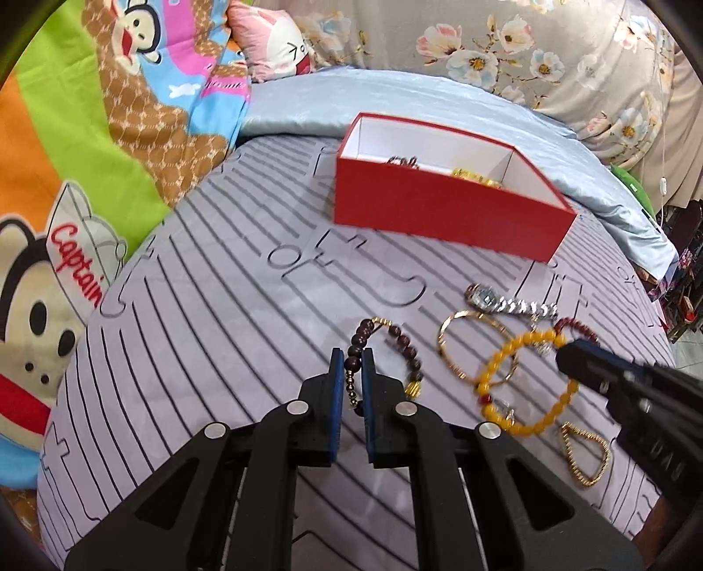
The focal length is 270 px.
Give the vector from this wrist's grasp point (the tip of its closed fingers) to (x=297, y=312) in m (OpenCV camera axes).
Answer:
(-0.036, -0.017, 0.045)

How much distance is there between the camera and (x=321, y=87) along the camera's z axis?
55.9cm

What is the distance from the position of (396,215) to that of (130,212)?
26.6 cm

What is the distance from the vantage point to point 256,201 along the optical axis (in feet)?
0.836

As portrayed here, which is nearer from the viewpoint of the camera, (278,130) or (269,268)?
(269,268)

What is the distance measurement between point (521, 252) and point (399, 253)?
0.421 feet

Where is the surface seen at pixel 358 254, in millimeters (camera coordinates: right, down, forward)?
(6, -25, 216)

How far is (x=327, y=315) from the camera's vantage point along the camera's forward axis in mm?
177

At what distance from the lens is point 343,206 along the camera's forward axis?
222 millimetres

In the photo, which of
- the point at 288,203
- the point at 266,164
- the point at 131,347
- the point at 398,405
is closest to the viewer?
the point at 398,405

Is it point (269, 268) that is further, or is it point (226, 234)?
point (226, 234)

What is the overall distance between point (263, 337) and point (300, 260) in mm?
71

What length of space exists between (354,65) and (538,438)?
4.106 ft

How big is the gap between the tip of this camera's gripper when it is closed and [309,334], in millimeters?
44

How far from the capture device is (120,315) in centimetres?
15.5

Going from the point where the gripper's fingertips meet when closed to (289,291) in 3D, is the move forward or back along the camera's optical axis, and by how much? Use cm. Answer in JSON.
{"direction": "forward", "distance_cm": 5.5}

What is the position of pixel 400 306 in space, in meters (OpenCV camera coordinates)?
(0.034, 0.014, 0.185)

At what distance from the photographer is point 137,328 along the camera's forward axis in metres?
0.151

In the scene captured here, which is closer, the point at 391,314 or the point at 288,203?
the point at 391,314

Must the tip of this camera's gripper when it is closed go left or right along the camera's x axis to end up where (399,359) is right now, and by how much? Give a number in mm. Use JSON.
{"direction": "right", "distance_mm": 29}

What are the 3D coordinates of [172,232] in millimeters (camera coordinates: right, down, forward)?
(-174, -51, 218)

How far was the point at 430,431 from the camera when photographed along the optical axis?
0.066 meters

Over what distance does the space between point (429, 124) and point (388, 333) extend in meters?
0.292

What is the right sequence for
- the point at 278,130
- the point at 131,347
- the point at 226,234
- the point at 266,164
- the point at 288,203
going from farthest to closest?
the point at 278,130 > the point at 266,164 > the point at 288,203 > the point at 226,234 > the point at 131,347

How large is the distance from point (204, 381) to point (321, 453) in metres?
0.109

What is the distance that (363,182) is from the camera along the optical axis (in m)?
0.201

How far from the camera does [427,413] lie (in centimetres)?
7.4
